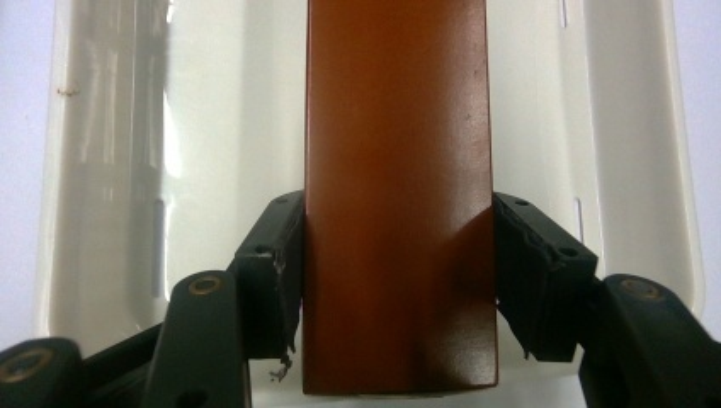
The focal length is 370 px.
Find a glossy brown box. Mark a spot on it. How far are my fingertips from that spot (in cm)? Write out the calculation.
Where the fingertips would meet: at (389, 225), depth ≈ 11.2 cm
Glossy brown box: at (398, 303), depth ≈ 7.8 cm
Ahead = object depth − fingertip depth = 7.8 − 11.2 = -3.4 cm
Right of the fingertips ≈ -0.1 cm
Down from the fingertips ≈ 1.5 cm
Distance = √(ahead² + right² + down²) = √((-3.4)² + (-0.1)² + 1.5²) = 3.7 cm
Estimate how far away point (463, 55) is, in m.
0.09
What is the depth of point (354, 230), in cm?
8.0
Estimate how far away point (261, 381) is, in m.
0.13
